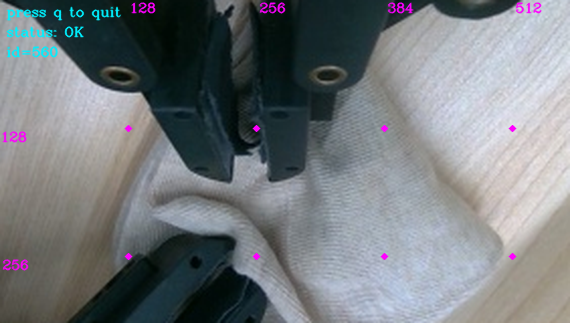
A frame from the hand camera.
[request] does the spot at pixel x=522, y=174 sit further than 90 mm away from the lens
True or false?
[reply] true
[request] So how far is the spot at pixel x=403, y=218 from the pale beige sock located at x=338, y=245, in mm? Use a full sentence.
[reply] The 3D distance between the spot at pixel x=403, y=218 and the pale beige sock located at x=338, y=245 comes to 15 mm.
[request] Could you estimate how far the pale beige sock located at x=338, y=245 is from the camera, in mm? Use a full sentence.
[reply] The distance from the camera to the pale beige sock located at x=338, y=245 is 96 mm.
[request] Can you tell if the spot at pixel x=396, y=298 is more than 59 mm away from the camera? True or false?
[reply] true
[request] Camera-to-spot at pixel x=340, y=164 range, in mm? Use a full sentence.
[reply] The estimated depth of the spot at pixel x=340, y=164 from the camera is 92 mm.
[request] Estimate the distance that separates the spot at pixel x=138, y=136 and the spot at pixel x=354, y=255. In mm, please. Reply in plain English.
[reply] Straight-line distance, the spot at pixel x=138, y=136 to the spot at pixel x=354, y=255: 69 mm.
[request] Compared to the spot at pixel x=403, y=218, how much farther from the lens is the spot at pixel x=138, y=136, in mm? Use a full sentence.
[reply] The front-to-back separation from the spot at pixel x=403, y=218 back to the spot at pixel x=138, y=136 is 31 mm.
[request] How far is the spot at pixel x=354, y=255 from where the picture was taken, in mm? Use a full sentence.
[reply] In this image, the depth of the spot at pixel x=354, y=255 is roughly 96 mm.
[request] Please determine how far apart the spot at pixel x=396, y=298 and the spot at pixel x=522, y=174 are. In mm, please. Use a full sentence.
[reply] In the real scene, the spot at pixel x=396, y=298 and the spot at pixel x=522, y=174 are separated by 56 mm, point to point.
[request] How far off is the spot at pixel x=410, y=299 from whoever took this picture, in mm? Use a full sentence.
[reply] In this image, the depth of the spot at pixel x=410, y=299 is roughly 98 mm.
